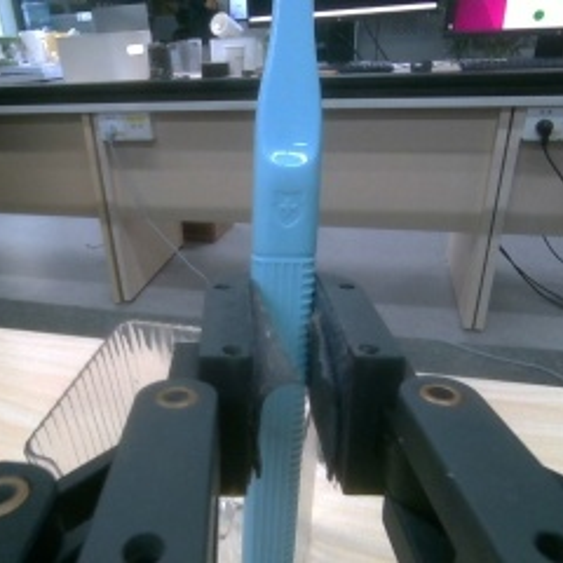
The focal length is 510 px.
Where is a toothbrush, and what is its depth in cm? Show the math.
Location: (287, 113)
Opposite edges: (253, 280), (312, 282)
Span in pixels = sqrt((312 - 253)^2 + (282 - 280)^2) = 59 px
True span ≈ 1.1 cm
Distance from the camera = focal length * true span / span in pixels = 510 * 1.1 / 59 = 9.5 cm
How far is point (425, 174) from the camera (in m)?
1.438
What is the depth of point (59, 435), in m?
0.226
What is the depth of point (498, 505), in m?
0.051
